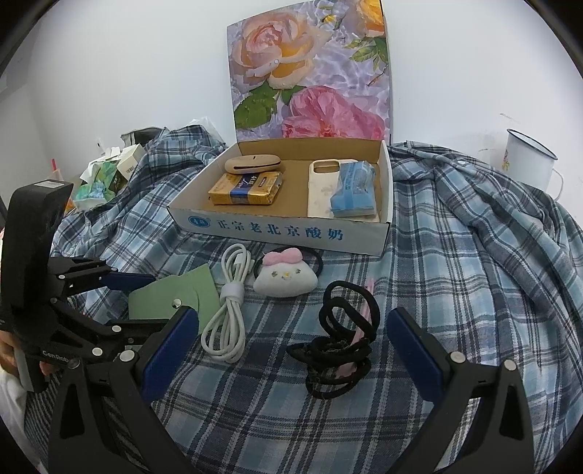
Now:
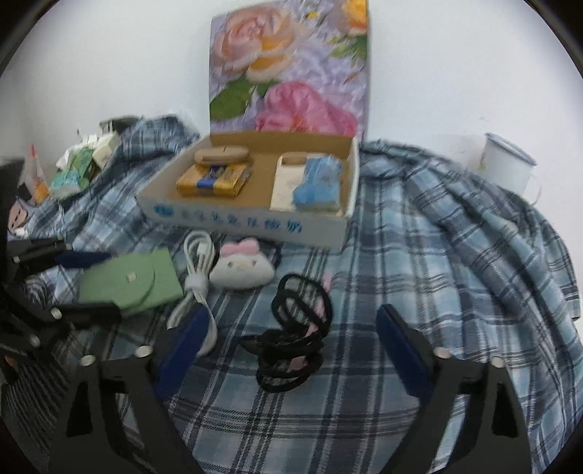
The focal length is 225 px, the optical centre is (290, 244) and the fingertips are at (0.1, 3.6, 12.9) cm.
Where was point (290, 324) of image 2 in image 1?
[337, 330]
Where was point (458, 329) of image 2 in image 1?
[492, 329]
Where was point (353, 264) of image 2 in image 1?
[393, 269]
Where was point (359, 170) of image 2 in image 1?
[392, 174]
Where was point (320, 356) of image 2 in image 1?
[368, 361]
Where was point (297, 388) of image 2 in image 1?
[346, 393]
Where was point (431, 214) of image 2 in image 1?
[463, 216]
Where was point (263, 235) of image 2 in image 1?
[303, 243]
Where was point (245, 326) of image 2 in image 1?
[292, 335]
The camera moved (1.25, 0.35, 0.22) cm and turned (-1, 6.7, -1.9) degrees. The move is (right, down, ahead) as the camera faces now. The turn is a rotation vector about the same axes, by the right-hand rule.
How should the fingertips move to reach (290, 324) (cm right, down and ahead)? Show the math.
Same point in image 1: (337, 330)
Lens distortion: too large to triangulate
Estimated depth ≈ 13.9 cm
Right of the camera ≈ 0.0 cm
Down from the camera ≈ 5.2 cm
From the fingertips = (right, down, depth) - fingertips = (0.0, 5.2, 13.9) - (0.1, 3.6, 12.9) = (-0.1, 1.6, 1.0) cm
Between the fingers? maybe
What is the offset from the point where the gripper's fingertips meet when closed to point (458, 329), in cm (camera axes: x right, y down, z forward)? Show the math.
Same point in image 1: (492, 329)
Lens distortion: too large to triangulate
Estimated depth ≈ 13.3 cm
Right of the camera ≈ 13.5 cm
Down from the camera ≈ 6.9 cm
From the fingertips = (right, down, depth) - fingertips = (13.5, 6.9, 13.3) - (0.1, 3.6, 12.9) = (13.4, 3.3, 0.4) cm
Between the fingers? no
